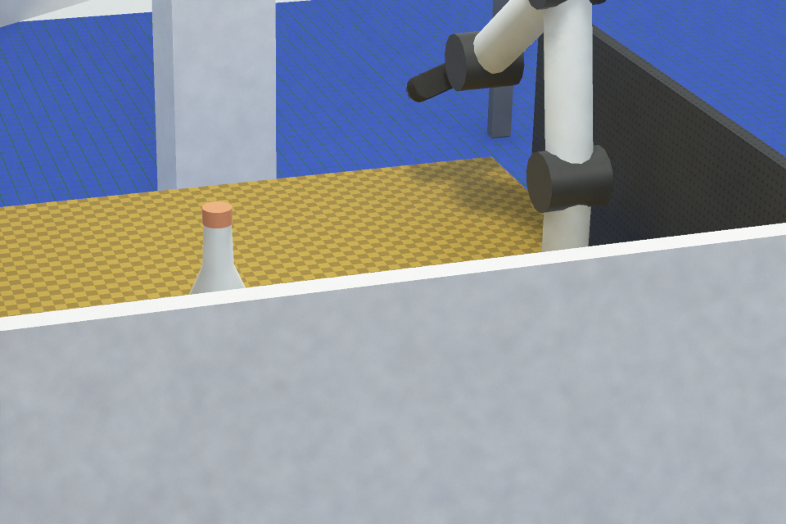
Question: camera to the point at (549, 166) distance pls
Measure in metres.
Answer: 2.32 metres.

Question: So which is further, the point at (537, 186) or the point at (54, 119)?
Answer: The point at (54, 119).

Question: How far back is the point at (552, 81) relative to the point at (278, 351), as seen by the camera? Measure in metres.
Answer: 1.01 metres.

Question: nearer the camera? the point at (426, 145) or the point at (561, 155)
Answer: The point at (561, 155).

